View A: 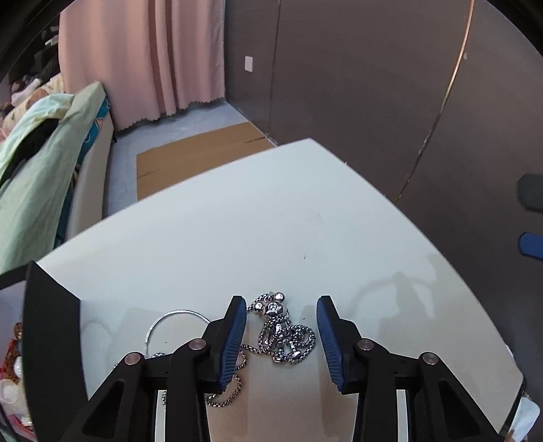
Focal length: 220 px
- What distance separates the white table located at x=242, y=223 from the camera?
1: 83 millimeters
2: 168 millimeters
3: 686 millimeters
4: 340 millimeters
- 2: 168 millimeters
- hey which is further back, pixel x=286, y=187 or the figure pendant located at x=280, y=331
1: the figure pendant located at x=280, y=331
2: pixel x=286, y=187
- 2: pixel x=286, y=187
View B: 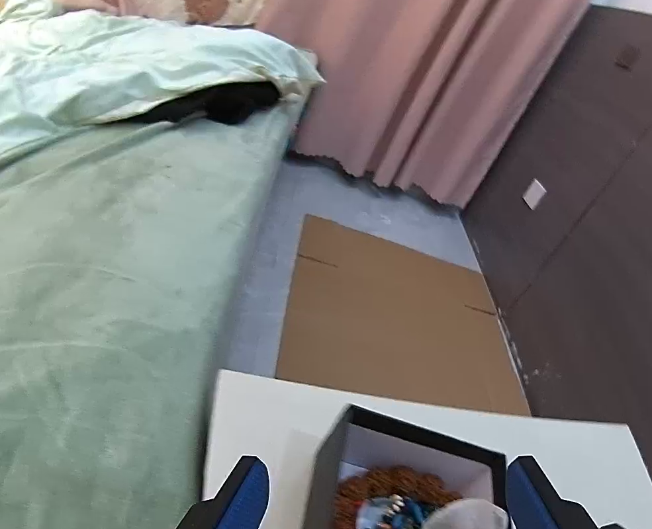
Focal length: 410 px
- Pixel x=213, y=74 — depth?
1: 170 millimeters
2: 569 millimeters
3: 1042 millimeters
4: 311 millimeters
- 2: 569 millimeters
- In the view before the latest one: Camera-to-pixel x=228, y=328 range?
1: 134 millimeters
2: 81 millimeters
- 2: 81 millimeters
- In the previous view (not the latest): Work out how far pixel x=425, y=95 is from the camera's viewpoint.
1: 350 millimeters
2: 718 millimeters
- 1: 350 millimeters
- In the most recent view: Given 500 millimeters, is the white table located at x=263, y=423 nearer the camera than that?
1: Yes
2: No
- 1: Yes
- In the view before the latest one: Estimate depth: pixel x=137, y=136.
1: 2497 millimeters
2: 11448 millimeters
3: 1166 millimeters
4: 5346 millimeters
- 3: 1166 millimeters
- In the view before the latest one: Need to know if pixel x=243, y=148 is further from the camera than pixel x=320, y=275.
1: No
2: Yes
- 2: Yes
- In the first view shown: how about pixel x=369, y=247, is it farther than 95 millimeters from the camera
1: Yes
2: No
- 1: Yes
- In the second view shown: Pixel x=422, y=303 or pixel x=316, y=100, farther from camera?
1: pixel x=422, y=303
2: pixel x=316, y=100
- 2: pixel x=316, y=100
